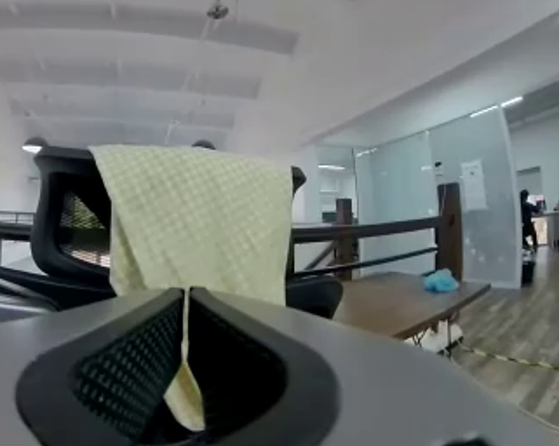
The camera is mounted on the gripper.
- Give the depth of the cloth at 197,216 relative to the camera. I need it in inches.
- roughly 6.6 in
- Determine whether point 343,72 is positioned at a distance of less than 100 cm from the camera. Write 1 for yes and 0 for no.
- 0
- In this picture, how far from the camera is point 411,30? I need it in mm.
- roughly 2129 mm
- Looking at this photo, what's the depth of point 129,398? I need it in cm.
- roughly 7.3 cm
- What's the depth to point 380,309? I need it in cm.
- roughly 109.2 cm
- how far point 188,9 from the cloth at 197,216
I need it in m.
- roughly 3.572 m
